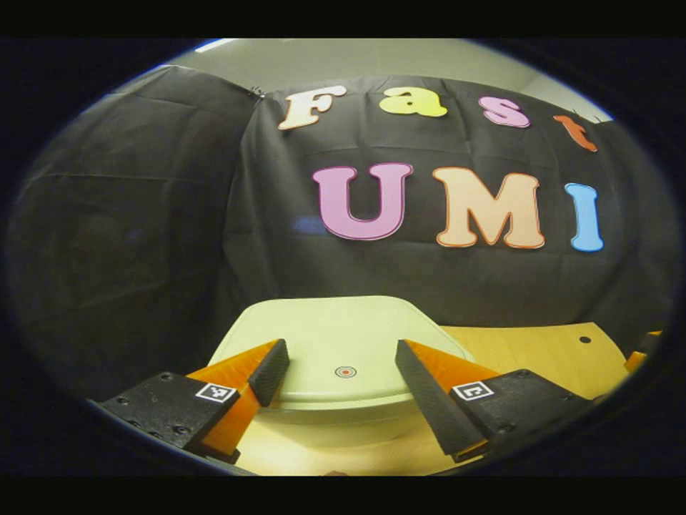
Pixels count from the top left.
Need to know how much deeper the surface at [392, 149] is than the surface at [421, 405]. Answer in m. Roughly 0.521 meters.
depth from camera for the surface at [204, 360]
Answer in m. 0.629 meters.
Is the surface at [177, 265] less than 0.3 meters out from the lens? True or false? false
